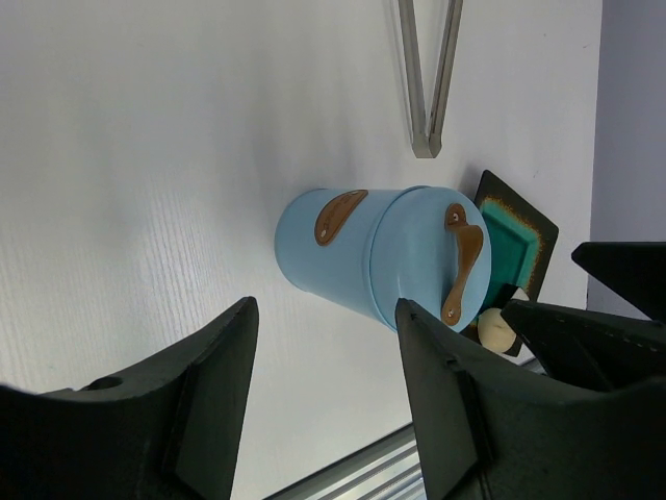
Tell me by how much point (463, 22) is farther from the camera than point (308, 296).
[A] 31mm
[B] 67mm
[B]
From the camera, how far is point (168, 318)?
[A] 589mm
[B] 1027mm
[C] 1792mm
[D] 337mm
[D]
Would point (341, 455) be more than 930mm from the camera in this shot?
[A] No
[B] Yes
[A]
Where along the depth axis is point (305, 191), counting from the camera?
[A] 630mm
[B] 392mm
[B]
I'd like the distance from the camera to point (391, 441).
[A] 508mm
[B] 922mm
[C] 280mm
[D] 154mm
[A]
